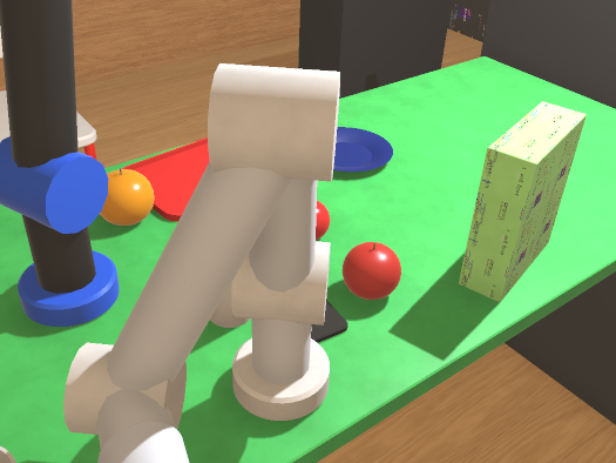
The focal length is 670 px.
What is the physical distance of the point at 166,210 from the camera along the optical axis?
99.9 centimetres

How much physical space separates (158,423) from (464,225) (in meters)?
0.614

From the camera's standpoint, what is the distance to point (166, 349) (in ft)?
1.825

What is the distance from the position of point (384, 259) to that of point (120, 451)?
417 millimetres

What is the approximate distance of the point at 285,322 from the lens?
65.5 centimetres

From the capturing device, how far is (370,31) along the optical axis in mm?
2240

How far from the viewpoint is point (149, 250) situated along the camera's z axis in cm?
93.8

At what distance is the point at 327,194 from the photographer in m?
1.075

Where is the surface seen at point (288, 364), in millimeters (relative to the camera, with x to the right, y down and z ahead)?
(-20, 136, 689)

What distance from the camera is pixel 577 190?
43.79 inches

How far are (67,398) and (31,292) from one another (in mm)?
270

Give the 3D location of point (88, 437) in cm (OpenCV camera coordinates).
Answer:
(-22.2, 20.8, 68.3)

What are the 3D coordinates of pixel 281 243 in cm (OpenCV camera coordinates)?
(-2.3, 1.0, 56.4)

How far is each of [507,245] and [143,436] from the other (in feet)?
1.638

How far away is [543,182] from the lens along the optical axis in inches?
32.23

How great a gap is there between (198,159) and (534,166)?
589mm

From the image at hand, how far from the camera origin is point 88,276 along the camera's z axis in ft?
2.682
